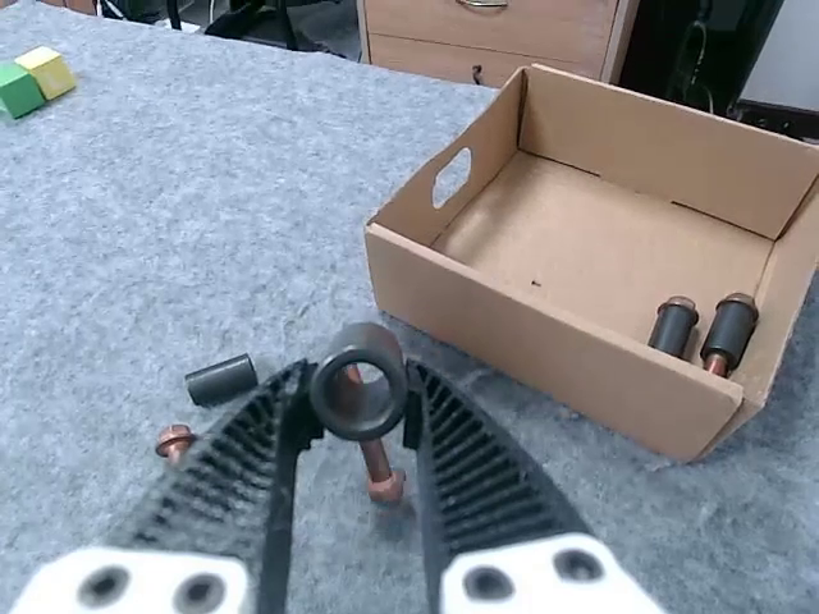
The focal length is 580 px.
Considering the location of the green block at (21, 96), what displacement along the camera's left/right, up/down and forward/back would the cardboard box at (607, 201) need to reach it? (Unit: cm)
Left by 48.4 centimeters, then up by 11.8 centimeters, then forward by 13.4 centimeters
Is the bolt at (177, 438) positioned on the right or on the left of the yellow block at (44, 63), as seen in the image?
Right
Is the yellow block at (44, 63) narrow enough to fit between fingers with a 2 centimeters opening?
No
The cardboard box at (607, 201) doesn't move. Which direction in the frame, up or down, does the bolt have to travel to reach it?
Up
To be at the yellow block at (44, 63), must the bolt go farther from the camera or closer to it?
Farther
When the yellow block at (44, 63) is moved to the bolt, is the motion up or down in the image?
Down
